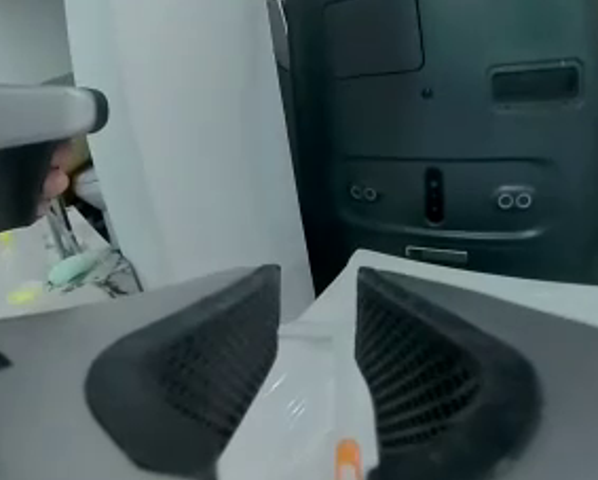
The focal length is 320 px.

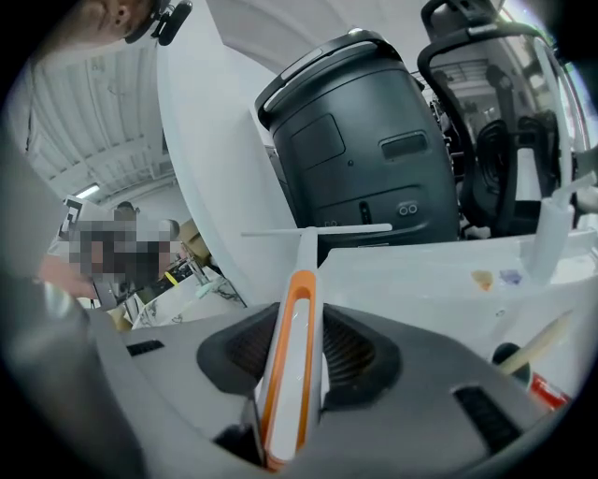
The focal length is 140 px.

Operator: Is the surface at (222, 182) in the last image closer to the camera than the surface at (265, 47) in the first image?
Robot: Yes.
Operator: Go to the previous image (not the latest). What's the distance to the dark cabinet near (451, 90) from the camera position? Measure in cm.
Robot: Approx. 35.8 cm.
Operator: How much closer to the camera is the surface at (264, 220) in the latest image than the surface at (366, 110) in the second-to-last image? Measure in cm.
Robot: 5.8 cm.
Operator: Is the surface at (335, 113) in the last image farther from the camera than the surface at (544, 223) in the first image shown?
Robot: No.
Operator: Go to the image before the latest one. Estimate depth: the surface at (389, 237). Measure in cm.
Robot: Approx. 53.0 cm.
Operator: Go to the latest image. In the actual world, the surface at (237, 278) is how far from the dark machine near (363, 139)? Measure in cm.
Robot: Approx. 49.3 cm.
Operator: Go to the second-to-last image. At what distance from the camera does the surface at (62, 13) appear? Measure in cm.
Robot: Approx. 251.1 cm.
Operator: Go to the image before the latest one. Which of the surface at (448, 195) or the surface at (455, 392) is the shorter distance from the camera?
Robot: The surface at (455, 392).
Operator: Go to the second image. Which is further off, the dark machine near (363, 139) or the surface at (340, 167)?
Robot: The surface at (340, 167).
